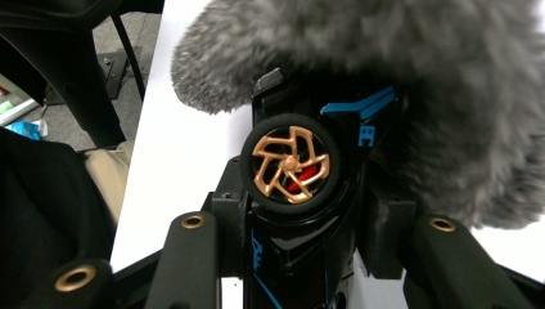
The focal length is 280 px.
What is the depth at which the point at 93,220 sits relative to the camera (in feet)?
0.878

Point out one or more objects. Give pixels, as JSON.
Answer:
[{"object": "cloth", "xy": [397, 63]}]

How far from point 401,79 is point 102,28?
1758mm

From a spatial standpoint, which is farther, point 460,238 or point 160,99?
point 160,99

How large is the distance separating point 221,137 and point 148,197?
0.223 ft

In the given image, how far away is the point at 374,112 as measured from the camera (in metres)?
0.071

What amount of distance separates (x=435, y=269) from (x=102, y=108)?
49.6 centimetres

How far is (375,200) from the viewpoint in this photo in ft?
0.242

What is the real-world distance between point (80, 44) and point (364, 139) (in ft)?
1.336

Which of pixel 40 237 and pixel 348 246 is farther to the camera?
pixel 40 237

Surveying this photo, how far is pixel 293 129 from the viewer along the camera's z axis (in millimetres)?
69

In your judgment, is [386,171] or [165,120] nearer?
[386,171]

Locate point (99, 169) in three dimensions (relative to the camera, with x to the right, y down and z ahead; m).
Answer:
(-0.193, 0.017, 0.311)

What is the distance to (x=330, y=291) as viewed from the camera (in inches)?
3.06

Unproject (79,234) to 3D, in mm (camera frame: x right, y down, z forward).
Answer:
(-178, 74, 255)

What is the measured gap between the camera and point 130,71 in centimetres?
124.0

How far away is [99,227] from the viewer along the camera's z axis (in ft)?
0.882

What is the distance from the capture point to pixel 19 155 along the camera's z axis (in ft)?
0.957
